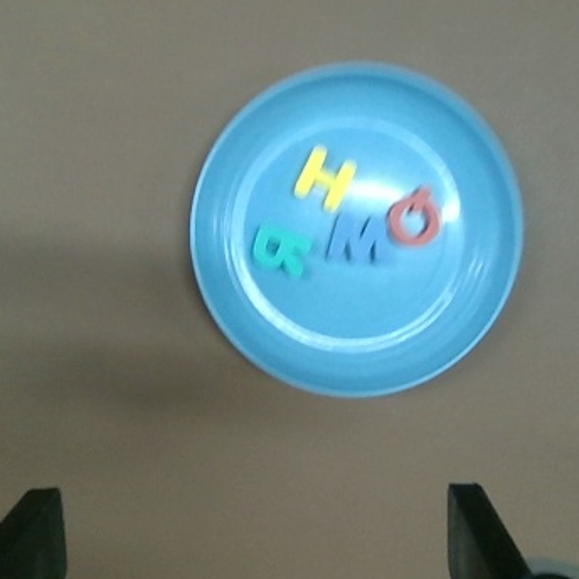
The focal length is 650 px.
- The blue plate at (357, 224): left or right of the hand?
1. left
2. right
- 2. right
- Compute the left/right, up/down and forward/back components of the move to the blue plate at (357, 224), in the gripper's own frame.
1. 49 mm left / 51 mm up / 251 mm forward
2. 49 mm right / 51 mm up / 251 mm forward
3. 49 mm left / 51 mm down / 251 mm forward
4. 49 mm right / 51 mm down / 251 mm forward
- 2. 49 mm right / 51 mm up / 251 mm forward
